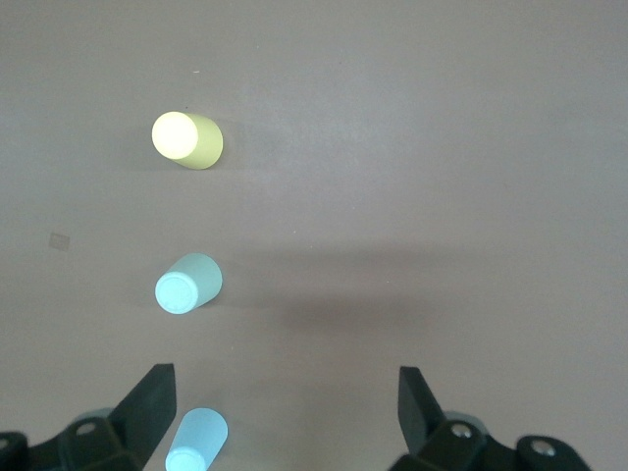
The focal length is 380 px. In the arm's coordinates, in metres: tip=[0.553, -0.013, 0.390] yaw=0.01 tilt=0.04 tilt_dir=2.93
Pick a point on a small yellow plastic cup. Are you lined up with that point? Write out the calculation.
Small yellow plastic cup: pixel (186, 137)
Spot straight below the gripper: (317, 249)
Offset right in the picture ≈ -0.148 m
Offset up in the picture ≈ 0.146 m
Picture right, in the arm's axes = (cos(yaw), sin(yaw)) = (cos(0.01), sin(0.01)) = (1.000, 0.010)
Picture up, in the arm's axes = (-sin(yaw), cos(yaw)) = (-0.010, 1.000)
Move = offset right × picture right + offset up × picture up = -0.148 × (1.000, 0.010) + 0.146 × (-0.010, 1.000) = (-0.149, 0.145) m
Goal = tip + move = (0.553, -0.013) + (-0.149, 0.145) = (0.404, 0.132) m
Length of the move = √((-0.149)² + 0.145²) = 0.208 m
Lined up (within 0.02 m)? 0.208 ≥ 0.02, so no
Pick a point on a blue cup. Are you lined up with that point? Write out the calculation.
Blue cup: pixel (201, 434)
Spot straight below the gripper: (317, 249)
Offset right in the picture ≈ -0.163 m
Offset up in the picture ≈ -0.251 m
Picture right, in the arm's axes = (cos(yaw), sin(yaw)) = (cos(0.01), sin(0.01)) = (1.000, 0.010)
Picture up, in the arm's axes = (-sin(yaw), cos(yaw)) = (-0.010, 1.000)
Move = offset right × picture right + offset up × picture up = -0.163 × (1.000, 0.010) + (-0.251) × (-0.010, 1.000) = (-0.160, -0.253) m
Goal = tip + move = (0.553, -0.013) + (-0.160, -0.253) = (0.393, -0.266) m
Length of the move = √((-0.160)² + (-0.253)²) = 0.299 m
Lined up (within 0.02 m)? 0.299 ≥ 0.02, so no
